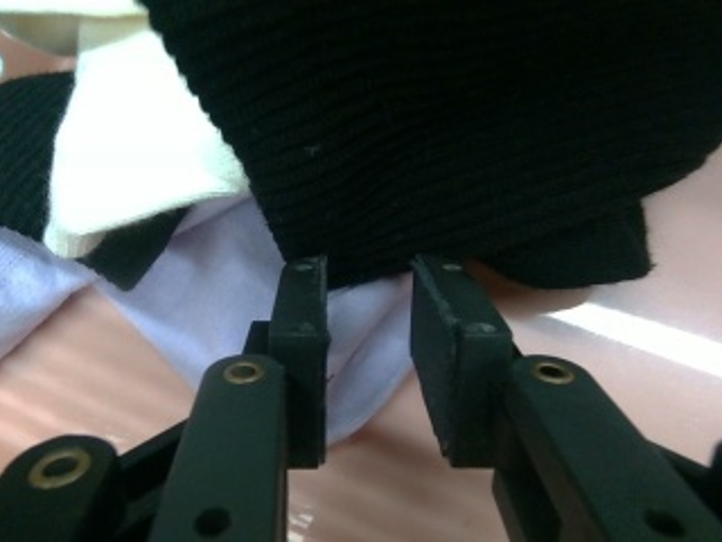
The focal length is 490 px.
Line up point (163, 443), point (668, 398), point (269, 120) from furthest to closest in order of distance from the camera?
point (668, 398), point (269, 120), point (163, 443)

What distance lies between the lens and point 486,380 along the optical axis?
2.99 inches

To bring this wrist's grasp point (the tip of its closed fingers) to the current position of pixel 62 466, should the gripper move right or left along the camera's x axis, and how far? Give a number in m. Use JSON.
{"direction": "left", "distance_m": 0.038}

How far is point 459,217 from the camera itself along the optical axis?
0.100m

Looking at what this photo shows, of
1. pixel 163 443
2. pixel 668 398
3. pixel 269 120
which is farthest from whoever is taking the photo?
pixel 668 398

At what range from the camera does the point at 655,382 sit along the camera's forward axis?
0.123 m

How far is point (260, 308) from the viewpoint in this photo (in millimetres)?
115

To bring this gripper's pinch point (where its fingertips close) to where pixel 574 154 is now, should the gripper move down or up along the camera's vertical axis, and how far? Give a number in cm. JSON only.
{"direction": "up", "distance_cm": 3.3}

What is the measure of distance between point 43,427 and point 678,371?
0.574 ft

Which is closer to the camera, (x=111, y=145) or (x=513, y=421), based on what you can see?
(x=513, y=421)

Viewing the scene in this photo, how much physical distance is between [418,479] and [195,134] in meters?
0.100

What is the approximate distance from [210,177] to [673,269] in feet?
0.377

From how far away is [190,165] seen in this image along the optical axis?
102 mm

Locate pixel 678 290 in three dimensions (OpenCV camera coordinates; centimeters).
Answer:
(7.9, 0.5, 12.7)

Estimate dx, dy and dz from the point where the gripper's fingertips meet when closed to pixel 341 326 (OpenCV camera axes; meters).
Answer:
(-0.006, 0.005, -0.013)

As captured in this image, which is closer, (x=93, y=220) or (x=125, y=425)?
(x=93, y=220)

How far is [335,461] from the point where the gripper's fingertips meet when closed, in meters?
0.049

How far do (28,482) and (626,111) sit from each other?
5.04 inches

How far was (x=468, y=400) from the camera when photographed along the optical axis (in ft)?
0.253

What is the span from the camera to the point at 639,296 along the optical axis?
12.8cm

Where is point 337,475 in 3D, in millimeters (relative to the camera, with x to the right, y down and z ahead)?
(-7, 54, 131)

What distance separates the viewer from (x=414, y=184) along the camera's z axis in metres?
0.113

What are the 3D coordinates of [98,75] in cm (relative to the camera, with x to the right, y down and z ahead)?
(-6.1, -4.5, 10.9)

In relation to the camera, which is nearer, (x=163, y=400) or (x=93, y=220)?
(x=93, y=220)

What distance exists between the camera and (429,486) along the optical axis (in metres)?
0.126

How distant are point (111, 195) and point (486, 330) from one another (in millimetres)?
79

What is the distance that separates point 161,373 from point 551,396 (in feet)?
0.370
